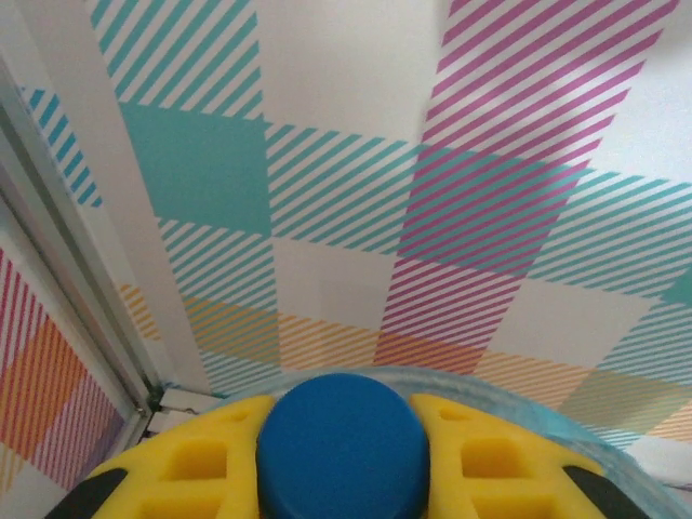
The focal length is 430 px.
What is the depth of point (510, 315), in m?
0.312
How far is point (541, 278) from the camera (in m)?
0.282
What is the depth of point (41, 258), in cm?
31.4
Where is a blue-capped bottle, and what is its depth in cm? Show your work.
Pixel: (344, 449)
Edge pixels: (257, 446), (427, 446)
Apparent size = 427 - 257 = 170 px
True size ~ 3.0 cm
Distance = focal length * true size / apparent size = 430 * 3.0 / 170 = 7.6 cm
